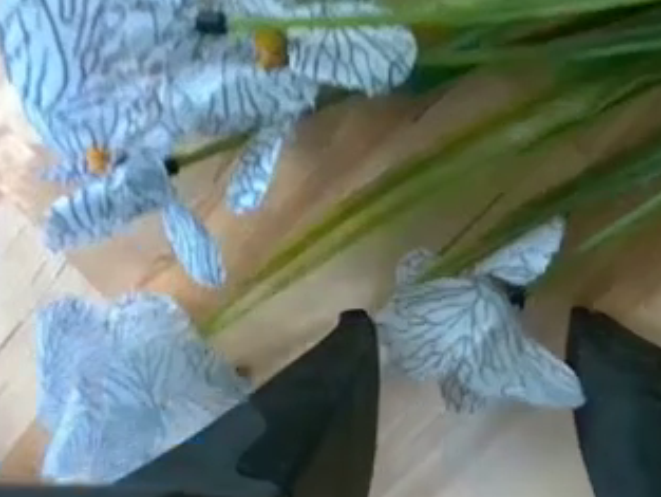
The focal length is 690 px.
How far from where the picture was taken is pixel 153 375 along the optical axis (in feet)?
0.38

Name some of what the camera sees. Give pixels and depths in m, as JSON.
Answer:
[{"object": "pale blue-white blossom", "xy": [469, 333], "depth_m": 0.091}]

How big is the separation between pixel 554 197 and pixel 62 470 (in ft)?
0.30

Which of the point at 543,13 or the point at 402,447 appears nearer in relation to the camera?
the point at 543,13

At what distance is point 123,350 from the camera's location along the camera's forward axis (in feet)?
0.38

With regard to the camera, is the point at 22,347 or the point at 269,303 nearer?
the point at 269,303

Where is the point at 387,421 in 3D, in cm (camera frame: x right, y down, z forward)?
(1.0, 3.1, 12.2)

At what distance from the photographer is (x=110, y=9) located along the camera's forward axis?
0.265 feet

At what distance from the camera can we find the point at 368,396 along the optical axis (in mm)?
88

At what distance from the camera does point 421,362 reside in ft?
0.32

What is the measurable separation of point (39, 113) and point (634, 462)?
0.268ft

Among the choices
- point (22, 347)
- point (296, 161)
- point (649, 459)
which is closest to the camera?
point (649, 459)

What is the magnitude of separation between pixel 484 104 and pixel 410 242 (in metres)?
0.03

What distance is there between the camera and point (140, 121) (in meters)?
0.09

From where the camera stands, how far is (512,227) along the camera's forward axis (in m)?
0.10

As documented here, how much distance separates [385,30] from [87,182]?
0.141 ft

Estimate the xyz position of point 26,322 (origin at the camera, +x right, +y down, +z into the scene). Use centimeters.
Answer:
(-6.1, 1.5, 14.9)

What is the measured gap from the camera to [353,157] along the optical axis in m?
0.11
